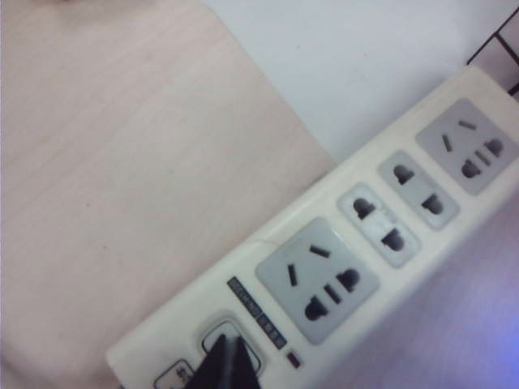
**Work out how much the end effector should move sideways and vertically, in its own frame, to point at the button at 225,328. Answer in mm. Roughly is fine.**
left: 5, down: 22

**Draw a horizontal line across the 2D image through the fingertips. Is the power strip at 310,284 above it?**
Yes

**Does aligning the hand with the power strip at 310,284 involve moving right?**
Yes

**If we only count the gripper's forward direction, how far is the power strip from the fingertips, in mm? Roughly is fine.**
37

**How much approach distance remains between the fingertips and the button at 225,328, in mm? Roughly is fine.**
24

